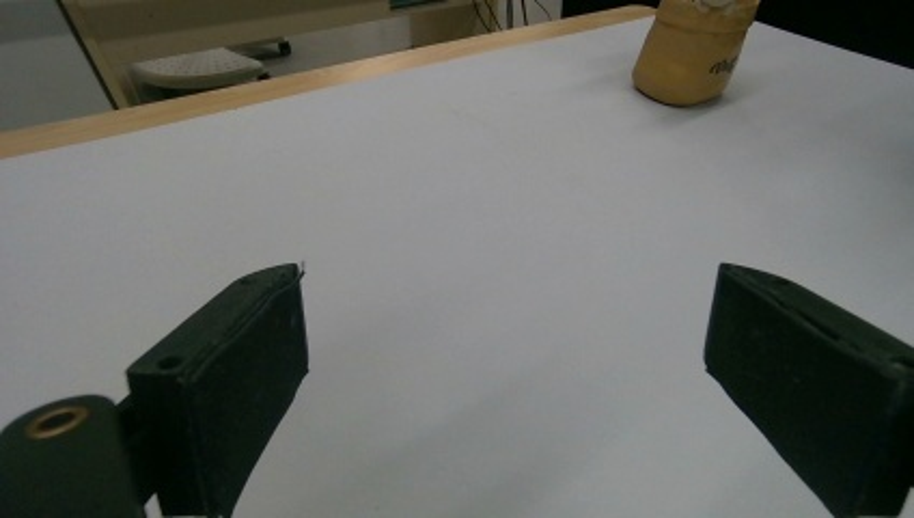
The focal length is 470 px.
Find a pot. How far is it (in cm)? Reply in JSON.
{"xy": [693, 52], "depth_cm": 36.7}
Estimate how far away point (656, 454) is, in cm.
18.2
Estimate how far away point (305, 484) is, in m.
0.171
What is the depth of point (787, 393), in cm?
7.6
